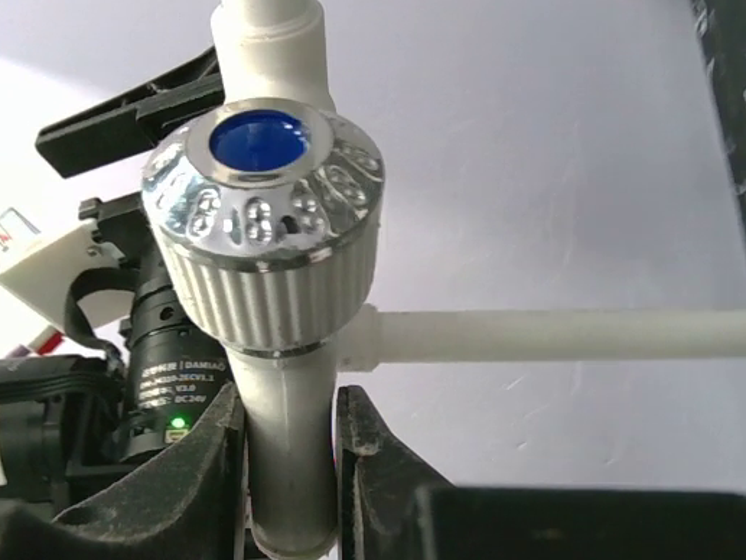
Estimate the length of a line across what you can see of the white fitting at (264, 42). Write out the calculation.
Real span ~ 3.1 cm
Opposite edges: (214, 42), (323, 42)
Span in pixels = 323 - 214 = 109 px
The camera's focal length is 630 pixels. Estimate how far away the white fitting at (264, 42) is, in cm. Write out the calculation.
Depth = focal length * real span / span in pixels = 630 * 3.1 / 109 = 17.9 cm
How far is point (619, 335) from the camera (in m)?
0.28
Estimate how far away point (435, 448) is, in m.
0.58
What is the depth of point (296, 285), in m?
0.10
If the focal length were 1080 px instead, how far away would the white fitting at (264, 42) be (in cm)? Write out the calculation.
Depth = focal length * real span / span in pixels = 1080 * 3.1 / 109 = 30.7 cm
